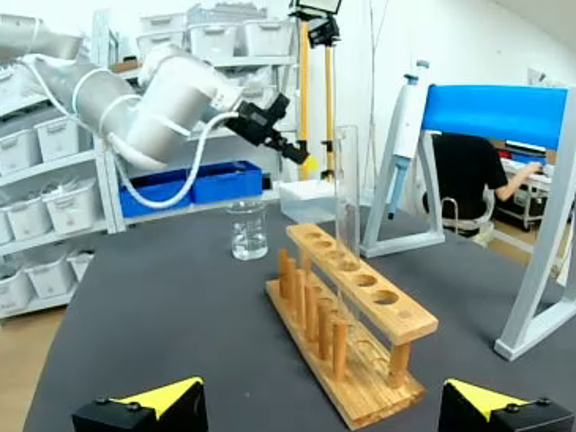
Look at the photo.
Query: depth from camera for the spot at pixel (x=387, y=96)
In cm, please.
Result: 268.9
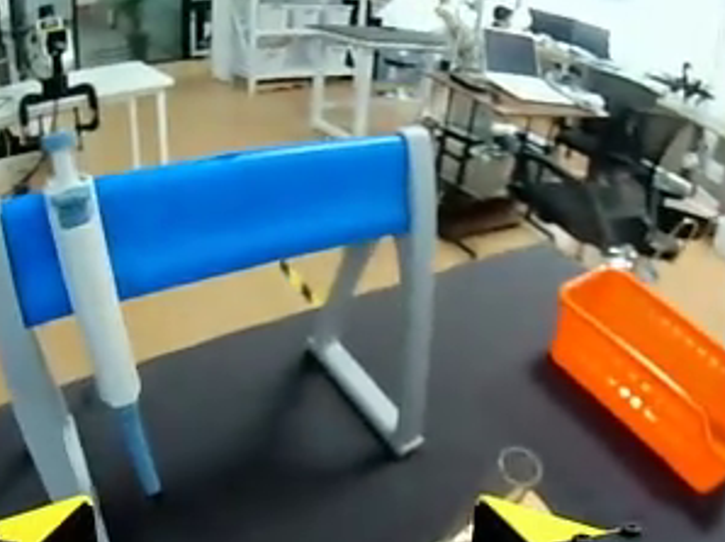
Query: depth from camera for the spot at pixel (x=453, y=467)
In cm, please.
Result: 44.6
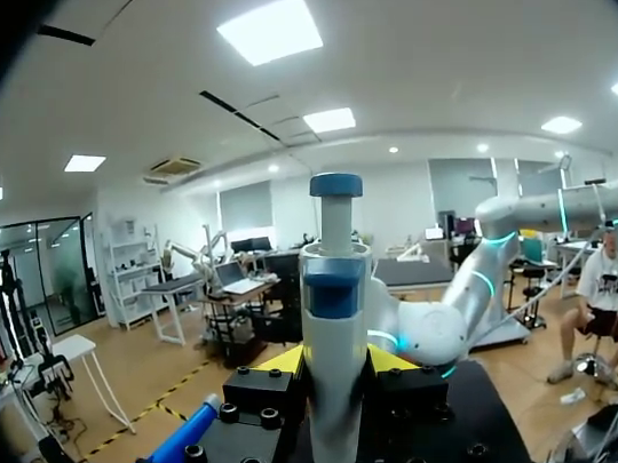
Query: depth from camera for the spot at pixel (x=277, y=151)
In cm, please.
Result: 396.1
